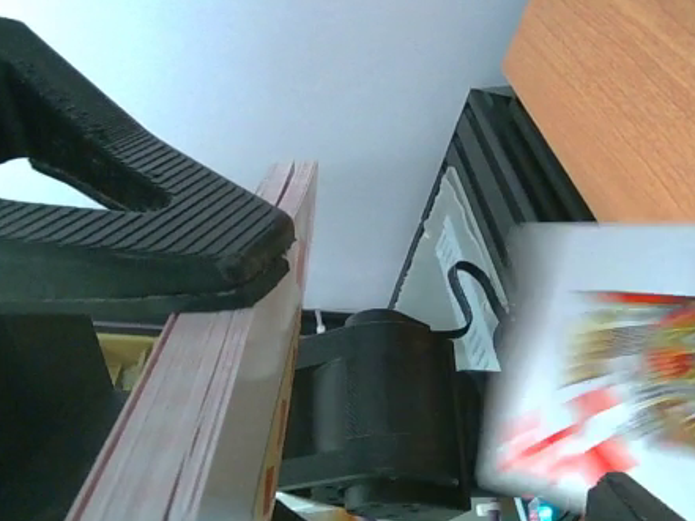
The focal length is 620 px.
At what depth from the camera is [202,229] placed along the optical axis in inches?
2.87

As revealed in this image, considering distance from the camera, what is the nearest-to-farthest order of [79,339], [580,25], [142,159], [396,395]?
[142,159]
[79,339]
[396,395]
[580,25]

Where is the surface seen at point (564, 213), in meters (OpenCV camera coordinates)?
(0.129, -0.028, 0.359)

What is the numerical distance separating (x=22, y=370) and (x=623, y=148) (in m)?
0.276

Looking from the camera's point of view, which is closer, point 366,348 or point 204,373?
point 204,373

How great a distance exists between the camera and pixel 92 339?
0.506ft

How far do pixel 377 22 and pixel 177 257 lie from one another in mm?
445

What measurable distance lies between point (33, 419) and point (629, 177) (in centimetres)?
26.8

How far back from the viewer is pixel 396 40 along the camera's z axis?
0.482 meters

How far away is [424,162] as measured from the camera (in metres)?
0.562

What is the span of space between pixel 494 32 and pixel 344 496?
1.240ft

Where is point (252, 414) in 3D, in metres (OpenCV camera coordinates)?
(-0.010, 0.016, 0.064)

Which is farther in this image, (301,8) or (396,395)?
(301,8)

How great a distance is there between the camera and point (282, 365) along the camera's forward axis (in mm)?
74

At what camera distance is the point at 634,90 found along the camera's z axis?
0.296 m

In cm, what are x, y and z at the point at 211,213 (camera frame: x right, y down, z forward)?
(-1.6, -0.6, 7.6)

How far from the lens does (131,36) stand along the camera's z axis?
0.468 meters

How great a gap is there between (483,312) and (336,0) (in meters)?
0.251

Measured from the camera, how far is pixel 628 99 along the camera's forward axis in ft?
0.988

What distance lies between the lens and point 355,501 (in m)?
0.249

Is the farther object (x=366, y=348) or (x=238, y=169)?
(x=238, y=169)

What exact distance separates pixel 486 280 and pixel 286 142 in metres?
0.234

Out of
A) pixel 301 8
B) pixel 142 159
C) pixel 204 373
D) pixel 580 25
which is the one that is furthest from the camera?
pixel 301 8
